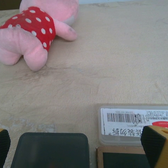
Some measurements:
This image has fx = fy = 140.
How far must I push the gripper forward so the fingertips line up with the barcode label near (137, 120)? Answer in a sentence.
Along where the gripper points, the separation between its tips and the barcode label near (137, 120) is 4.5 cm.
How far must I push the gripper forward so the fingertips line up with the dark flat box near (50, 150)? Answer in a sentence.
Along where the gripper points, the separation between its tips and the dark flat box near (50, 150) is 1.4 cm.
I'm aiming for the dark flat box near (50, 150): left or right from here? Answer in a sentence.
Measured against the claw, the dark flat box near (50, 150) lies left.
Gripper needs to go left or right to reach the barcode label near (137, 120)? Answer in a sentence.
Aligning the TCP with the barcode label near (137, 120) requires a shift to the right.
